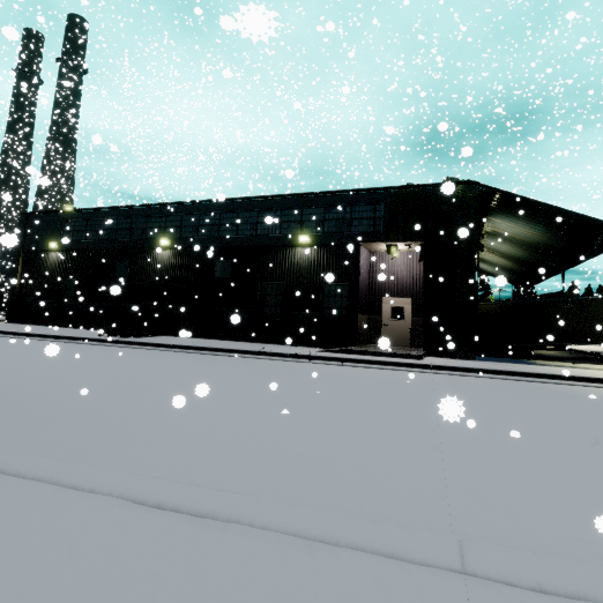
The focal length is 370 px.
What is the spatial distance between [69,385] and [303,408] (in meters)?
5.31

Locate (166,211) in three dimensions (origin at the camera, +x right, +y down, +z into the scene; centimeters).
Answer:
(-809, -550, 2258)

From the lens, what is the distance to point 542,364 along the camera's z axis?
49.4 ft

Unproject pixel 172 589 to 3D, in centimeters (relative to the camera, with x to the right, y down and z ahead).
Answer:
(-67, 151, 211)

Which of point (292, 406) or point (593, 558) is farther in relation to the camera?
point (292, 406)

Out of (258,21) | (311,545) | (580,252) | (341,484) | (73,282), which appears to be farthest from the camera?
(73,282)

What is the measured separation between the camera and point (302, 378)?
1080 centimetres

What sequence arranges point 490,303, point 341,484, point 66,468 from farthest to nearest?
point 490,303
point 341,484
point 66,468

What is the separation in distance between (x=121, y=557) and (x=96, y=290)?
25.1 m

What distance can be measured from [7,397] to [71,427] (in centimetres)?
266

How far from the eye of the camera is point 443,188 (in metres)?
2.09

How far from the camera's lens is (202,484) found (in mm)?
3938

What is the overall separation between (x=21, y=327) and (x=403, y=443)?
25.7m

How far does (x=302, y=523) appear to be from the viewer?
2.71 meters

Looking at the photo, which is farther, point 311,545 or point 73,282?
point 73,282

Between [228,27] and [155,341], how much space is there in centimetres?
1649

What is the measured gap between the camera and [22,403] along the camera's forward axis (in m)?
6.91

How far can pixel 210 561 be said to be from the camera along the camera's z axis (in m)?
2.34

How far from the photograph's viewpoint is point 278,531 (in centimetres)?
264

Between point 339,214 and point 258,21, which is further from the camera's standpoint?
point 339,214

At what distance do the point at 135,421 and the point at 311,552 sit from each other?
4467 millimetres

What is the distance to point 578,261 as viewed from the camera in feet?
64.6

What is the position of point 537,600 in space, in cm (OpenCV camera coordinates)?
(129, 162, 206)
